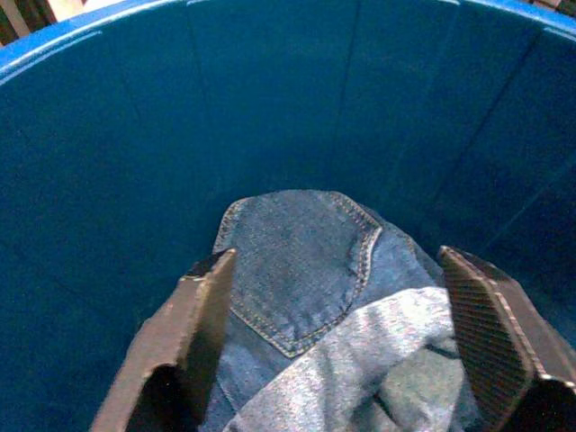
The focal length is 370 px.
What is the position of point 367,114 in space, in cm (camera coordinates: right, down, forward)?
(5.2, -6.8, 24.5)

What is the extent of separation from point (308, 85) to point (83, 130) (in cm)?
13.0

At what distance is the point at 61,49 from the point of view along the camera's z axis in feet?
0.48

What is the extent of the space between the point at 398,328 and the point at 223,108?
159mm

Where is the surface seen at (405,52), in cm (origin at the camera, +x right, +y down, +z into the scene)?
(6.7, -9.4, 21.0)

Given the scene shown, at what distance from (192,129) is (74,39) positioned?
0.08 m

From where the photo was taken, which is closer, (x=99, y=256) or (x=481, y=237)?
(x=99, y=256)

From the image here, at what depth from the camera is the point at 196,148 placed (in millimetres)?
230

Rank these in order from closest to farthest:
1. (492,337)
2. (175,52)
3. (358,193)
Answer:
(492,337) < (175,52) < (358,193)

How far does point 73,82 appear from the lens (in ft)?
0.51

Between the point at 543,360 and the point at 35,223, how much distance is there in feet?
0.61

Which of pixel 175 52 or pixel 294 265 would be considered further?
pixel 294 265

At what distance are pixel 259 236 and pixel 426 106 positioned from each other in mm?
142

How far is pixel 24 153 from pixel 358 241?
195mm

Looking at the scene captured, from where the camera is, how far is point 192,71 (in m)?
0.20

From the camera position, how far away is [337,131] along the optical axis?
0.26 meters

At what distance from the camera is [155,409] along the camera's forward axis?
6.6cm

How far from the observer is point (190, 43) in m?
0.18

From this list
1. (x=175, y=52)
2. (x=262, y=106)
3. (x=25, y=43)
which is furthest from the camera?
(x=262, y=106)

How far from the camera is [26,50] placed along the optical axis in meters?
0.14

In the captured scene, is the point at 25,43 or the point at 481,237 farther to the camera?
the point at 481,237

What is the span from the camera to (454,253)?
10.4 cm

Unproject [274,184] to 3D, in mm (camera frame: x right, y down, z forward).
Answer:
(-12, -25, 291)
